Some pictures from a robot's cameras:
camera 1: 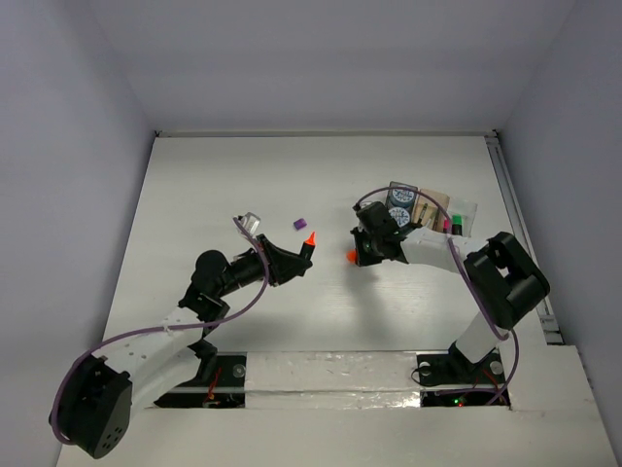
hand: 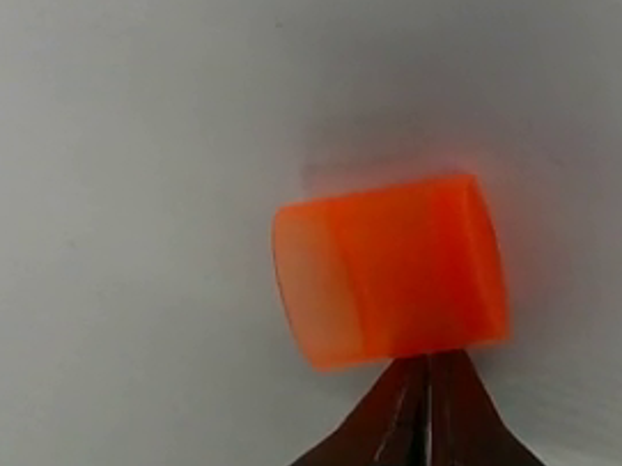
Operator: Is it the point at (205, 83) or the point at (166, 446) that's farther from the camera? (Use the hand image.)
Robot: The more distant is the point at (166, 446).
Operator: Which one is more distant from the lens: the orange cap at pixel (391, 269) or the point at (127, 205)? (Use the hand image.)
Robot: The point at (127, 205), by depth.
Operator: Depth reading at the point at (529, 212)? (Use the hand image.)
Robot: 13.7 centimetres.
